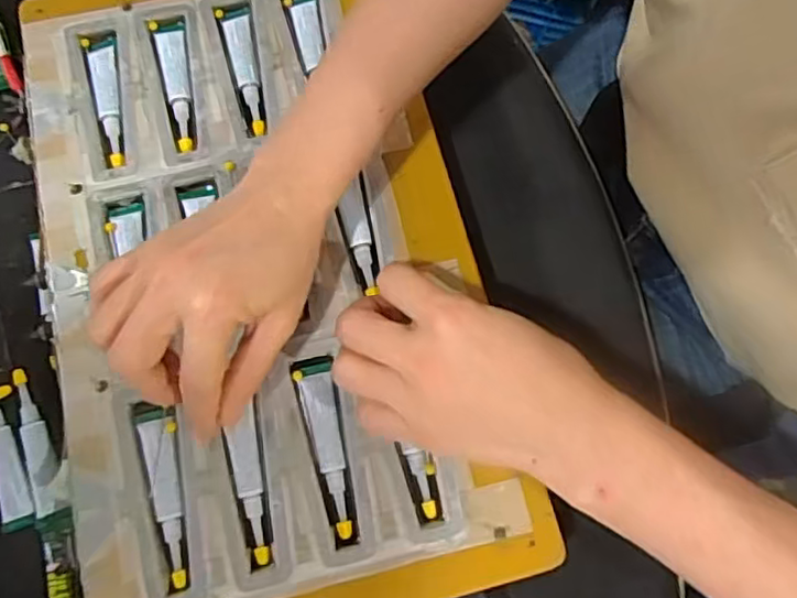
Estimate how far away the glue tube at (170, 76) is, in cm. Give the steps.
Edge pixels: (164, 19), (191, 152)
True size ≈ 8.3 cm
Apparent size = √((191 - 164)² + (152 - 19)²) = 136 px
Focal length ≈ 700 px
Depth = focal length · true size / apparent size = 700 · 8.3 / 136 = 42.7 cm
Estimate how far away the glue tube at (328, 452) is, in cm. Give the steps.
Edge pixels: (307, 359), (351, 546)
True size ≈ 9.8 cm
Apparent size = √((351 - 307)² + (546 - 359)²) = 192 px
Depth = focal length · true size / apparent size = 700 · 9.8 / 192 = 35.7 cm
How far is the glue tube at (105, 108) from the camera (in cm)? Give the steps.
Edge pixels: (96, 34), (120, 167)
True size ≈ 8.3 cm
Apparent size = √((120 - 96)² + (167 - 34)²) = 135 px
Depth = focal length · true size / apparent size = 700 · 8.3 / 135 = 43.0 cm
